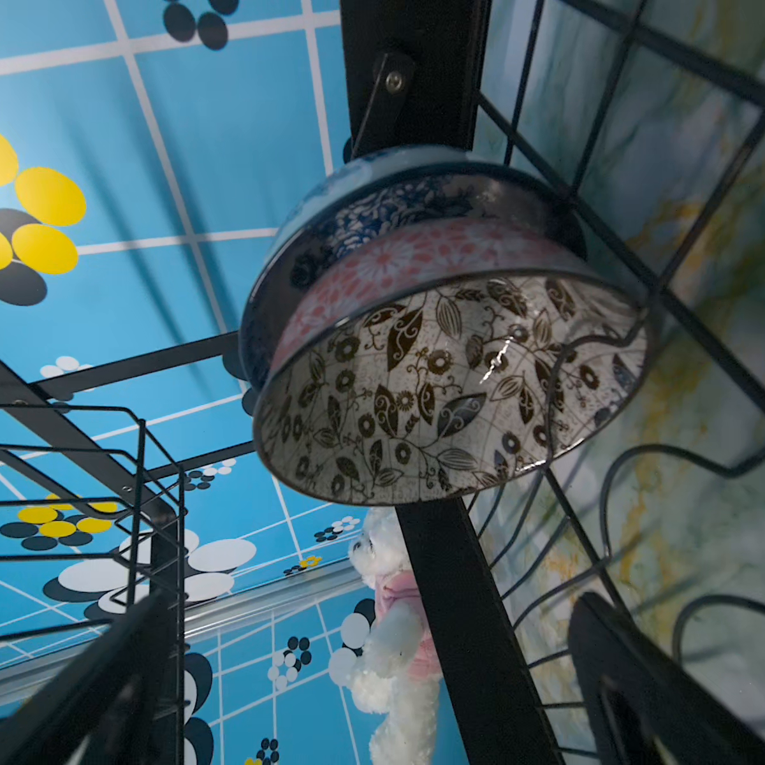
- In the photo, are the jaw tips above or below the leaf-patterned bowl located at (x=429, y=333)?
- below
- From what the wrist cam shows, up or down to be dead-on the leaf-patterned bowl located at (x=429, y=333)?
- up
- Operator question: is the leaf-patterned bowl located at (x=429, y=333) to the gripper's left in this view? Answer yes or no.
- no
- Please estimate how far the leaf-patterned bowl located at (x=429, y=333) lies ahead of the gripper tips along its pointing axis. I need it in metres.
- 0.094 metres
